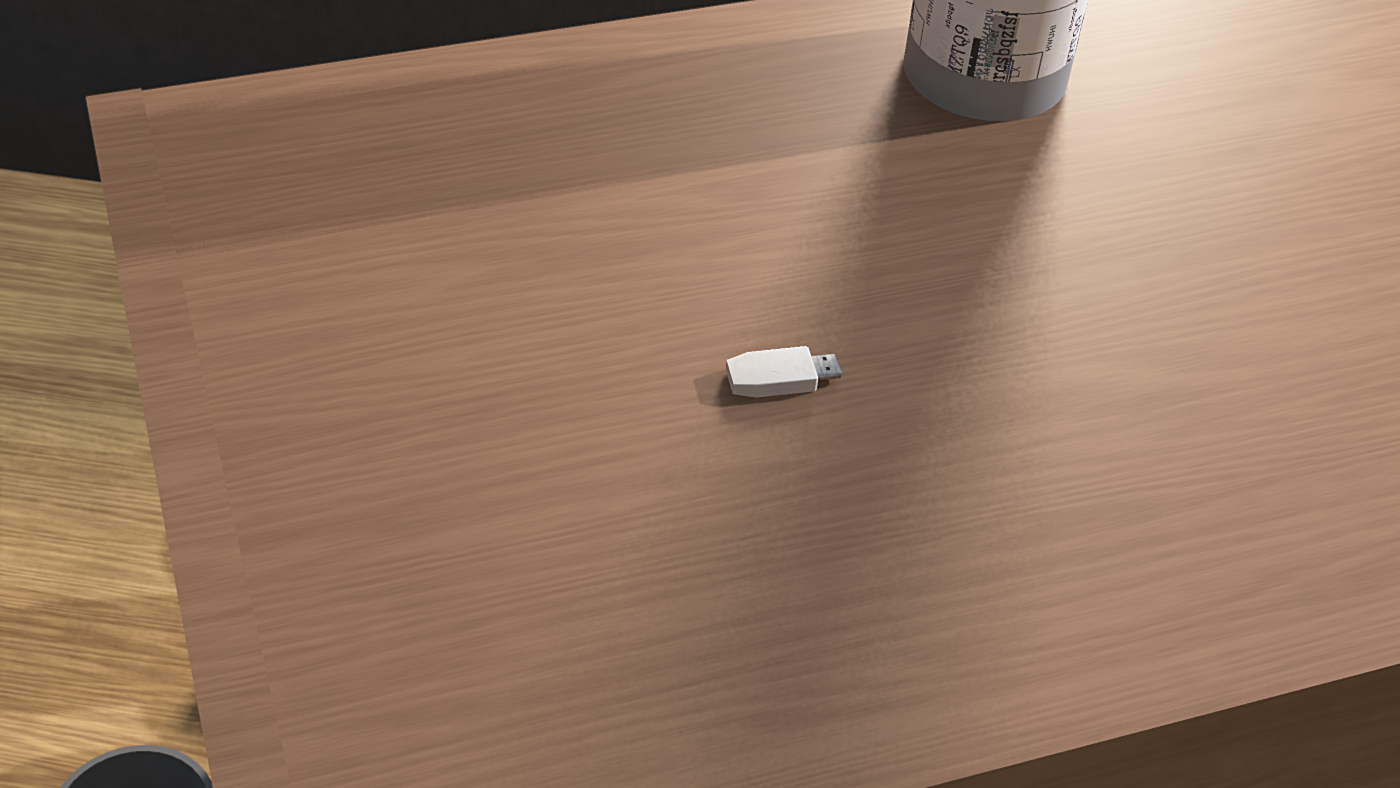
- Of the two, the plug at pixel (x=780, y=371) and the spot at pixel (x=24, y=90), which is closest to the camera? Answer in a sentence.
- Checking the plug at pixel (x=780, y=371) against the spot at pixel (x=24, y=90), the one with less depth is the plug at pixel (x=780, y=371).
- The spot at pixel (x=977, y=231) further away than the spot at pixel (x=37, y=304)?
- no
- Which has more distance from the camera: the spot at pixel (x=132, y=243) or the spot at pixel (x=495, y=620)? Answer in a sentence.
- Ranking the spot at pixel (x=495, y=620) and the spot at pixel (x=132, y=243) by depth, the farther comes out as the spot at pixel (x=132, y=243).
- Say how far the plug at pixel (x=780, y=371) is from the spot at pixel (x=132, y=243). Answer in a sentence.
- Measured in 3D, the distance from the plug at pixel (x=780, y=371) to the spot at pixel (x=132, y=243) is 7.2 inches.
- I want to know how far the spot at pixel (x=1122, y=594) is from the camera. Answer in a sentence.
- The spot at pixel (x=1122, y=594) is at a depth of 18.7 inches.
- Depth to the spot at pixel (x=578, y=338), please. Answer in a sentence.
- The camera sees the spot at pixel (x=578, y=338) at a depth of 20.7 inches.
